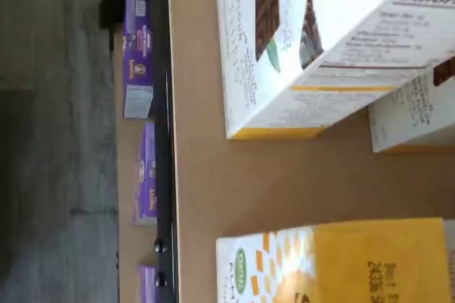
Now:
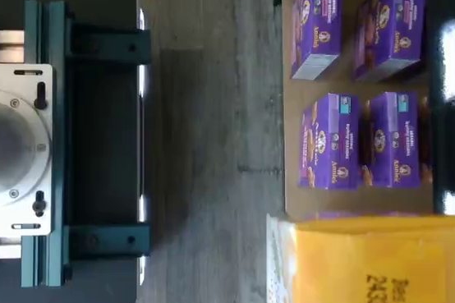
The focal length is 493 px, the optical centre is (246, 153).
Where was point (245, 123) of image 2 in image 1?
[79, 164]
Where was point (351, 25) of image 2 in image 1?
hidden
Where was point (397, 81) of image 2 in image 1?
hidden
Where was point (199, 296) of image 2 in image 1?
out of view
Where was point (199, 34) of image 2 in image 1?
[30, 75]
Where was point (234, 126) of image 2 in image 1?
[67, 167]
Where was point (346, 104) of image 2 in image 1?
hidden
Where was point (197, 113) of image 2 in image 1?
[25, 155]
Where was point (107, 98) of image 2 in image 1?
out of view
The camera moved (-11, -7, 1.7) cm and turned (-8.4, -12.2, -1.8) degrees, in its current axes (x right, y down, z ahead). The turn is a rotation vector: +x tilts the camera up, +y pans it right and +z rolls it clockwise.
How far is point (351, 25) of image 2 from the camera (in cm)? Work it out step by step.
Same point in image 1: hidden, so can't triangulate
Estimated depth ~ 94.1 cm
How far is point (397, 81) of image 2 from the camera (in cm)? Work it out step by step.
Same point in image 1: hidden, so can't triangulate
Estimated depth ~ 92.9 cm
